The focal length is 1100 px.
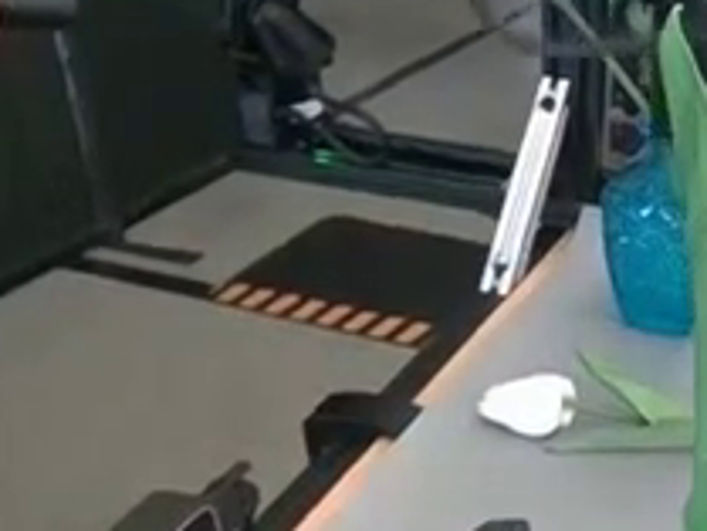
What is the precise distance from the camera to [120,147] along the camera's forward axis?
2.788 metres

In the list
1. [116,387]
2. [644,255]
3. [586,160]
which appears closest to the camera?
[644,255]

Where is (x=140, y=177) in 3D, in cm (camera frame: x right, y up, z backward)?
(-48.0, 20.1, -285.2)

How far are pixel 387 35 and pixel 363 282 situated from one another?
153.7 centimetres

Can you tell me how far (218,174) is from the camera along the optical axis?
310.0 centimetres

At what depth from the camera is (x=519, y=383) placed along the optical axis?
56.9cm

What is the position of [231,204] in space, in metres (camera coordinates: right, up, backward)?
(-0.280, 0.145, -2.915)

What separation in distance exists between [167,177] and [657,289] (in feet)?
7.887

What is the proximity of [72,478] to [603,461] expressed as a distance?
60.52 inches

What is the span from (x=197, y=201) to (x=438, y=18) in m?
1.233

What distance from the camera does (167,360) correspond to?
7.377ft

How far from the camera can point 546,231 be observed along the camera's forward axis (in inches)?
29.42

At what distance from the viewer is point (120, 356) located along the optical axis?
2.278 meters

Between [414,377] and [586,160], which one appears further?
[586,160]

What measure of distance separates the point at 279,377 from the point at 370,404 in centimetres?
158.4

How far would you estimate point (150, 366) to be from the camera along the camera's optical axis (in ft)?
7.309

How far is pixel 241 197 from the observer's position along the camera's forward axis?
2.956m

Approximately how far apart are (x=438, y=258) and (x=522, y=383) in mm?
1987

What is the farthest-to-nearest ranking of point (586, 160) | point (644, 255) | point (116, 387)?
point (116, 387) > point (586, 160) > point (644, 255)

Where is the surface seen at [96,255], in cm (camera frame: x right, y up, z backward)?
(-55.1, 1.4, -269.8)

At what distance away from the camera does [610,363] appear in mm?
599

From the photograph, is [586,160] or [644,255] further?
[586,160]
